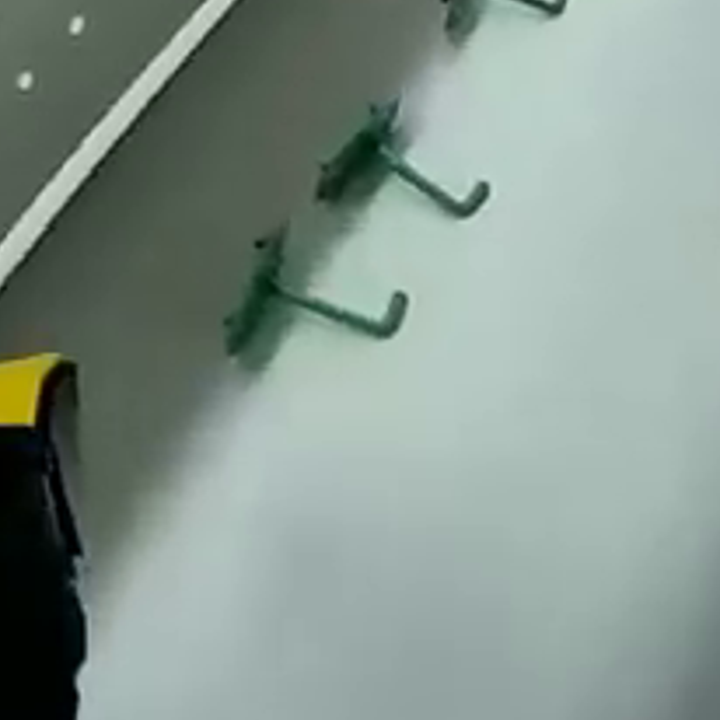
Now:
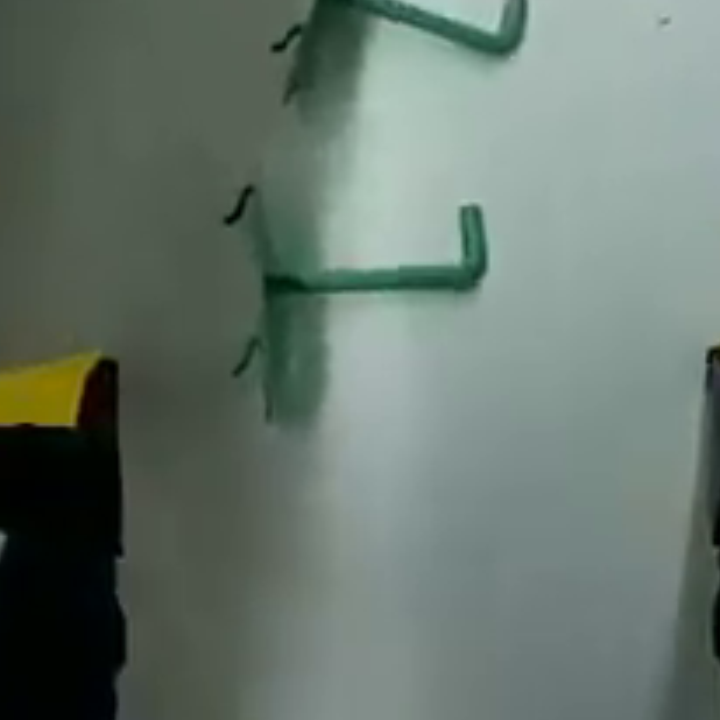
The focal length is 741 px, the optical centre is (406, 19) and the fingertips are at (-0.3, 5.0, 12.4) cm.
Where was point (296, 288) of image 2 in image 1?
[281, 296]
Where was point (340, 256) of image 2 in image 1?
[315, 290]
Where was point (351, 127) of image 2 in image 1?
[351, 230]
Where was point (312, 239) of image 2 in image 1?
[302, 278]
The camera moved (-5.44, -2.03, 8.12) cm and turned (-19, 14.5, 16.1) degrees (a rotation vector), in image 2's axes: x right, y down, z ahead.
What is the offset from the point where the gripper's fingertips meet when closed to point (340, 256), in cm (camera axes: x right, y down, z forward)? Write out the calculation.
Same point in image 1: (315, 290)
Lens distortion: too large to triangulate
Estimated depth ≈ 13.1 cm
Right of the camera ≈ -1.2 cm
Down from the camera ≈ 4.4 cm
From the fingertips = (right, down, depth) − fingertips = (-1.2, 4.4, 13.1) − (-0.3, 5.0, 12.4) = (-0.9, -0.6, 0.7) cm
Between the fingers? maybe
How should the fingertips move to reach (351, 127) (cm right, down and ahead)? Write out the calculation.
Same point in image 1: (351, 230)
Lens distortion: small
Without the rotation = (351, 230) rotated by (19, -14.5, -16.1) degrees = (190, 18)
Parallax in x = 190 − 351 = -161 px
Pixels from centre = 190 − 406 = -216 px
Depth = (focal length × move right − pixels from centre × move ahead) ÷ parallax = (741 × (-5.44) − (-216) × 8.12) ÷ (-161) = (-4031.04 − (-1753.92)) ÷ (-161) = -2277.12 ÷ (-161) = 14.1 cm
Right of the camera = (x − centre x) × depth ÷ focal length = (351 − 406) × 14.1 ÷ 741 = -1.0 cm
Down from the camera = (y − centre y) × depth ÷ focal length = (127 − 19) × 14.1 ÷ 741 = 2.1 cm
From the fingertips = (right, down, depth) − fingertips = (-1.0, 2.1, 14.1) − (-0.3, 5.0, 12.4) = (-0.7, -2.9, 1.7) cm
Between the fingers? no
